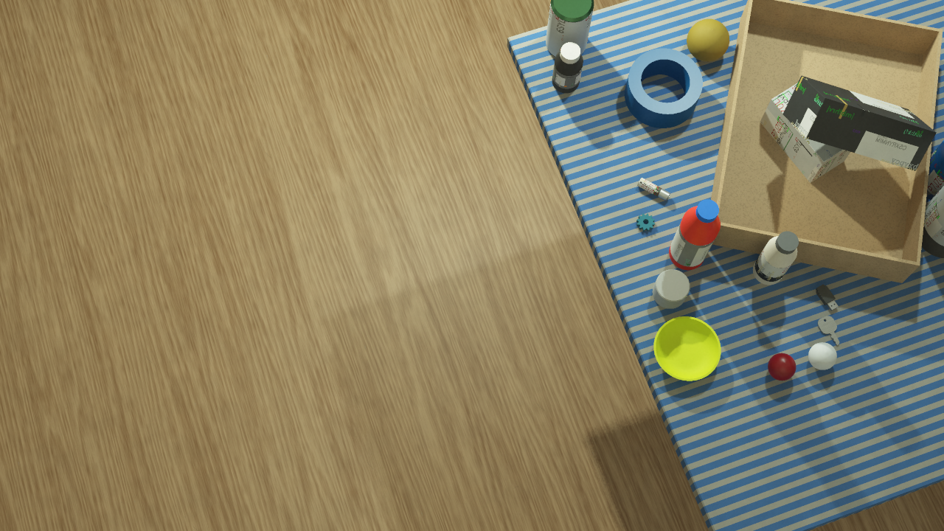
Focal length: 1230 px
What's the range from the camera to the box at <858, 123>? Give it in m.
1.7

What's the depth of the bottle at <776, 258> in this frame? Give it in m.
1.8

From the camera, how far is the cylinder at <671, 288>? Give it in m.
1.8

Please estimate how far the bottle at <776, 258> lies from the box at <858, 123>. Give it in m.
0.2

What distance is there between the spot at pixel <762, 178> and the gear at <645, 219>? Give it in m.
0.2

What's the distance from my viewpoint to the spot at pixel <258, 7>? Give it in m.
2.9

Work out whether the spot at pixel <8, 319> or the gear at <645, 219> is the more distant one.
spot at pixel <8, 319>

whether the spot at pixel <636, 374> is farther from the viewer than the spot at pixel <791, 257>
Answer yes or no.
yes

